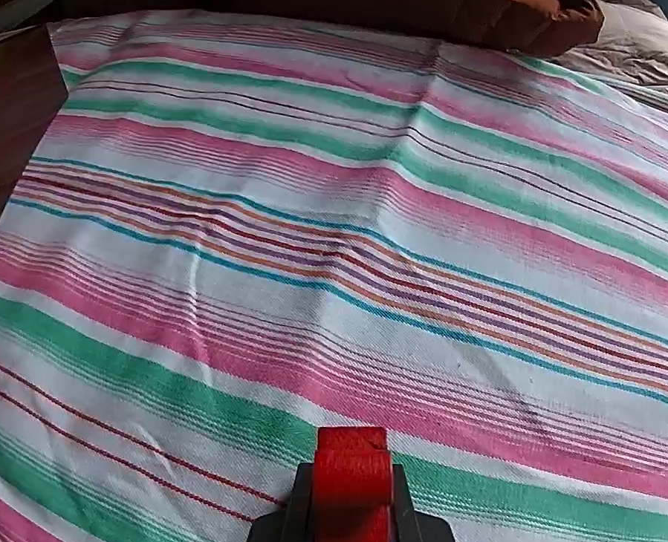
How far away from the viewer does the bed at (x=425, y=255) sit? 17.4 centimeters from the camera.
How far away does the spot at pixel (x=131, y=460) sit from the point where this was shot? It's roughly 11.6 centimeters from the lens.
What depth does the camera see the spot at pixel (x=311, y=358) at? About 14.2 centimeters.
